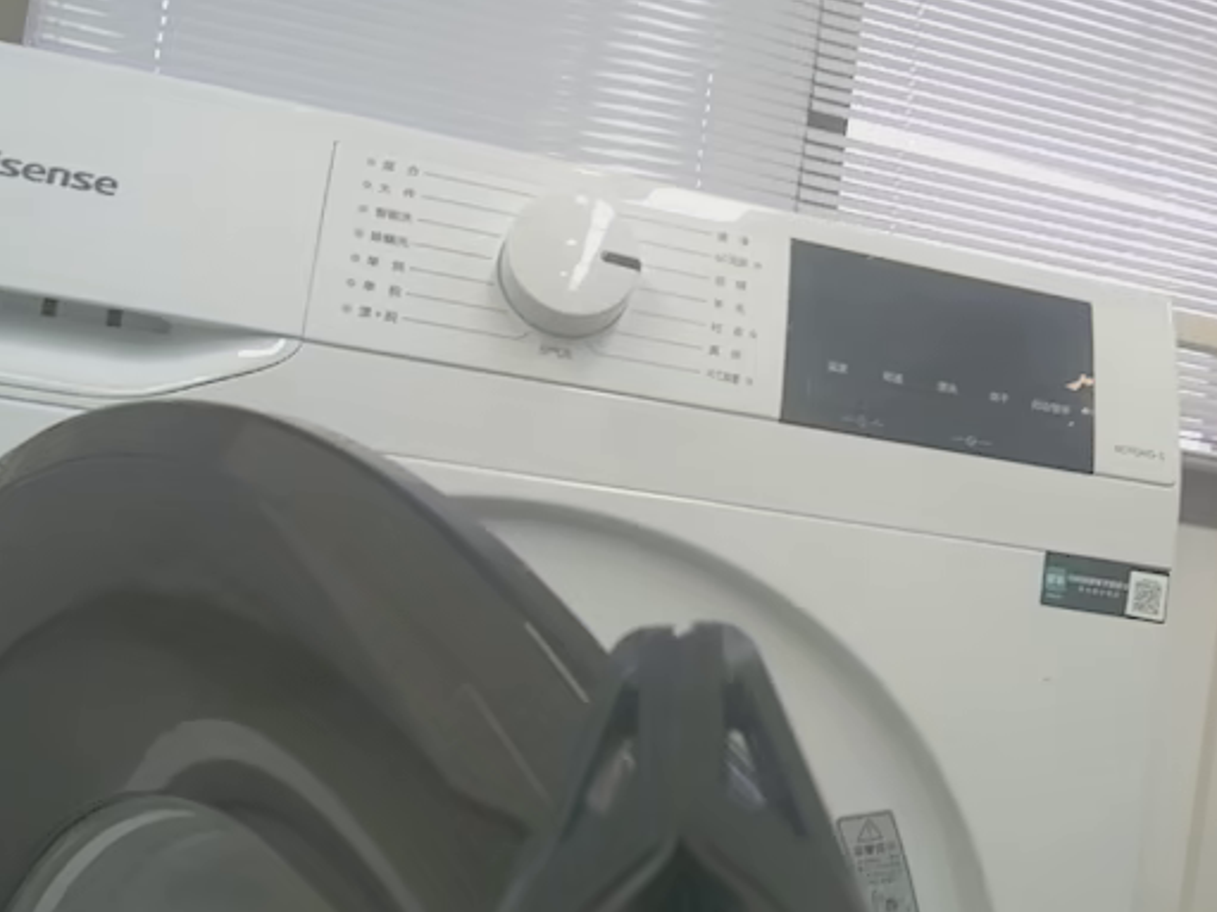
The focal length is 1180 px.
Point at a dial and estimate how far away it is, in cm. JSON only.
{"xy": [572, 263], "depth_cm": 44.3}
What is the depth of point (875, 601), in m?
0.482
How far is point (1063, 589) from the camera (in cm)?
50.4
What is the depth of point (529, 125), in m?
1.227
